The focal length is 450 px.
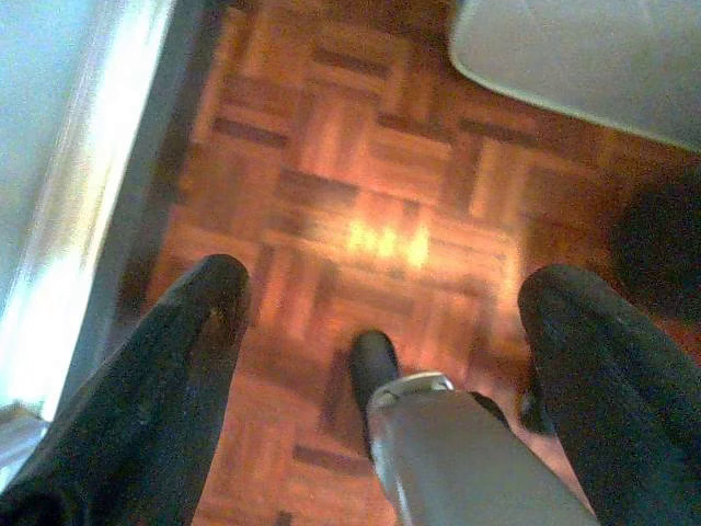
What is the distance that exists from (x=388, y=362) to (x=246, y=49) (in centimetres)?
50.6

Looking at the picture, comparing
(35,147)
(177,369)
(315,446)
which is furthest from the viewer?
(315,446)

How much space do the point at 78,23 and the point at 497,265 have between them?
60.6 centimetres

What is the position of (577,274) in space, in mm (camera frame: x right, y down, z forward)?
(45, 2, 89)

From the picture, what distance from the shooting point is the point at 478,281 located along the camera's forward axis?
66.1cm

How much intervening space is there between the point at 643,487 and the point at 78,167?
0.582 metres

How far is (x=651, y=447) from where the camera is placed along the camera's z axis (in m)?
0.063

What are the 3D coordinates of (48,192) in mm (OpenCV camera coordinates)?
(-334, -76, 486)

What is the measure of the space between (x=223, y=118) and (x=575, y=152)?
1.747 feet

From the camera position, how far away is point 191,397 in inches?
2.76

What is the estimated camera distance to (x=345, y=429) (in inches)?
25.19

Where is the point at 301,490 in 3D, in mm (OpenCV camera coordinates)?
(-75, 325, 632)

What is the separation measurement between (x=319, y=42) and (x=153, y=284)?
1.443 ft

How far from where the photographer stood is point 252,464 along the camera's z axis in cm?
63.3

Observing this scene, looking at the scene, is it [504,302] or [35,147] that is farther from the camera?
[504,302]

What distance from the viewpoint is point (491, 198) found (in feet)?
2.197

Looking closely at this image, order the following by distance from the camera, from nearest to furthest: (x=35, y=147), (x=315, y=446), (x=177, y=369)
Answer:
(x=177, y=369) → (x=35, y=147) → (x=315, y=446)

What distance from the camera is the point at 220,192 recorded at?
661 mm

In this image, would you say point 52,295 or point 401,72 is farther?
point 401,72

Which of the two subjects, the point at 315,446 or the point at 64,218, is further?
the point at 315,446

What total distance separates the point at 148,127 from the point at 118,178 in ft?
0.268

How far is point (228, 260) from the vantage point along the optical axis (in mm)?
97

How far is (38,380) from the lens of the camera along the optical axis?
0.486m
